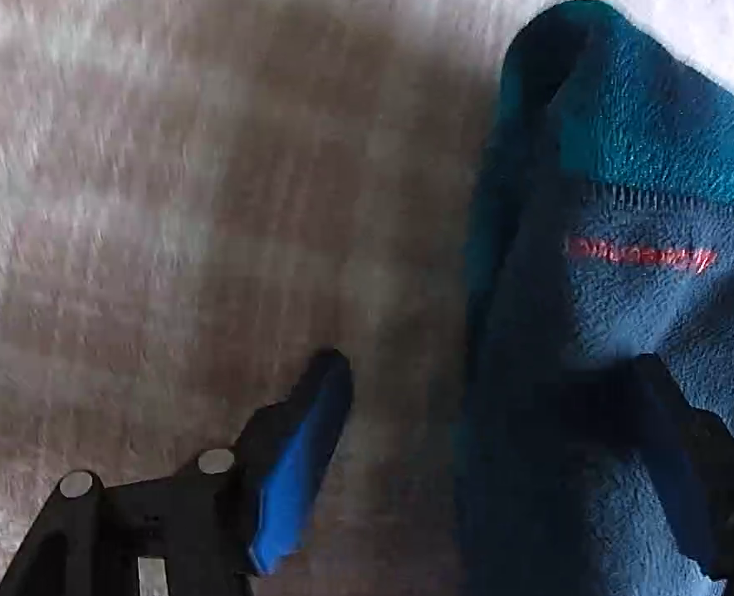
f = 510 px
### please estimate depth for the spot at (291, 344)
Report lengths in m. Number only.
0.128

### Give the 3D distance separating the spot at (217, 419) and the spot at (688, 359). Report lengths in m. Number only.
0.117

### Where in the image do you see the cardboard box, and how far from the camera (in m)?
Cardboard box not visible

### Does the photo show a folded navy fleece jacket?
Yes

